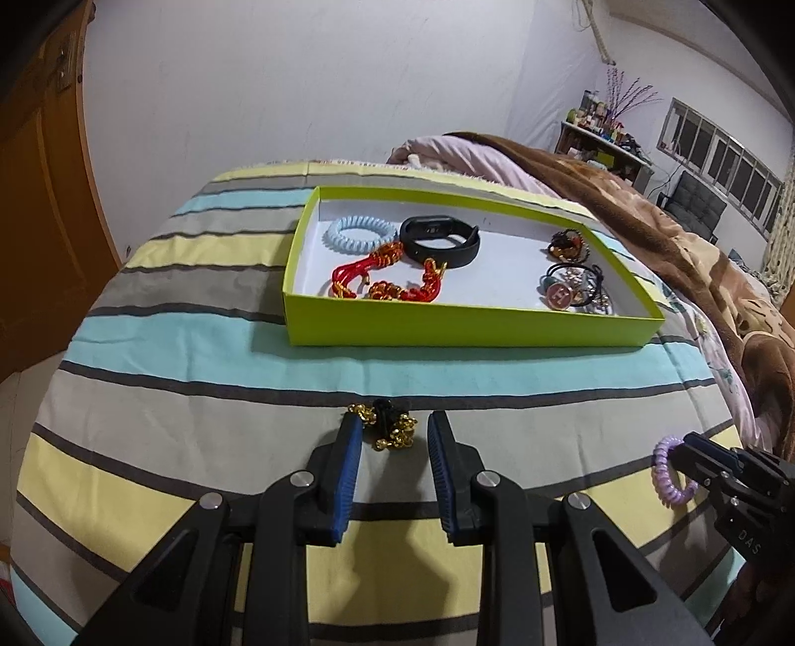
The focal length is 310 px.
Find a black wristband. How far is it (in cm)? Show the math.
Pixel: (426, 227)
Edge pixels: (399, 235), (479, 246)
Size in pixels = √((479 - 399)² + (246 - 235)²) = 81 px
Physical size ≈ 6.1 cm
Distance = focal length · physical size / size in pixels = 310 · 6.1 / 81 = 23.3 cm
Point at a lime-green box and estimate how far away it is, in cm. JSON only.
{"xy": [490, 285], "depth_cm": 21.3}
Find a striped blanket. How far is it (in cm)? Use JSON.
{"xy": [180, 391], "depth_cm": 12.7}
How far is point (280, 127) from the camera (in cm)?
90.9
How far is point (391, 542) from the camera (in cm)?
10.0
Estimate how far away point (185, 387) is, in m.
0.129
